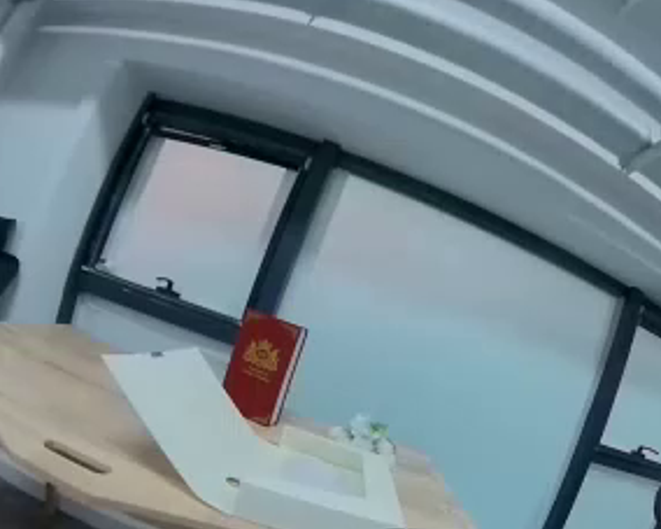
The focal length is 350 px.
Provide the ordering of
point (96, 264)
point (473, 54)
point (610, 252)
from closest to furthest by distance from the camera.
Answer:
point (473, 54) < point (610, 252) < point (96, 264)

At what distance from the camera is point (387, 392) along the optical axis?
1.448 m

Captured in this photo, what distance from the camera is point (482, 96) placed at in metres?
1.223

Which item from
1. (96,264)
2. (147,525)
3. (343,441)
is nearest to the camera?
(147,525)

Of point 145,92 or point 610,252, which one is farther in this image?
point 145,92

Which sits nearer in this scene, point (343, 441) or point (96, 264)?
point (343, 441)

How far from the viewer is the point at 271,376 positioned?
875 mm

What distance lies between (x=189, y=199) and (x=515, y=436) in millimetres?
1891

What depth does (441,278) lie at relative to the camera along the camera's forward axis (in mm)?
1542

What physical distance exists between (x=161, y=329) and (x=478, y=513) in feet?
5.660

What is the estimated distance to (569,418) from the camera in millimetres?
1364

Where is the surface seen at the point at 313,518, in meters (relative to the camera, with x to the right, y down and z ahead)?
(-0.037, 0.333, 0.394)

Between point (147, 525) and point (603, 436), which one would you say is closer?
point (147, 525)

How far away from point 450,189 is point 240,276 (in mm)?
995

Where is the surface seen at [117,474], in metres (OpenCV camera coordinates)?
(-0.321, 0.276, 0.423)

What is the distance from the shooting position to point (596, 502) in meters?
1.231

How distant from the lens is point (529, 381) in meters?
1.418

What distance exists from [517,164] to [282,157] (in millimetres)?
988

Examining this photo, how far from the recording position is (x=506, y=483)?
4.314 ft

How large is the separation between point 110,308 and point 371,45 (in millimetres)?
1528

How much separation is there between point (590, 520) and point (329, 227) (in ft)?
6.770

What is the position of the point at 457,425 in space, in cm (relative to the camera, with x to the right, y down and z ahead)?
(56.4, 71.4, 139.6)

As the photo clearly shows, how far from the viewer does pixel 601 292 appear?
1.487 metres
